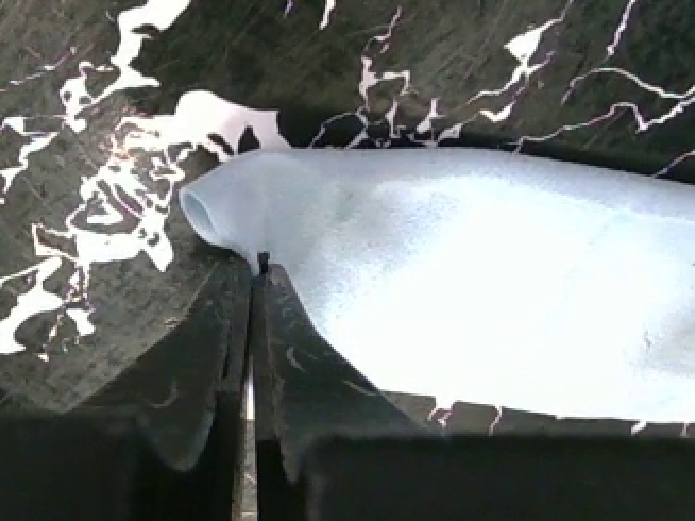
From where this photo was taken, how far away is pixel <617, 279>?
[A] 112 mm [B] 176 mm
B
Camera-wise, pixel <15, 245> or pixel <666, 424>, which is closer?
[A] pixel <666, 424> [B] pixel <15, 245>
B
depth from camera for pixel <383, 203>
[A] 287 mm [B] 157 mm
B
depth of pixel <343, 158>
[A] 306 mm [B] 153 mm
B
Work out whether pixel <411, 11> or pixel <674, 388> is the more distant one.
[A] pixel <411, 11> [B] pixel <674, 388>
B
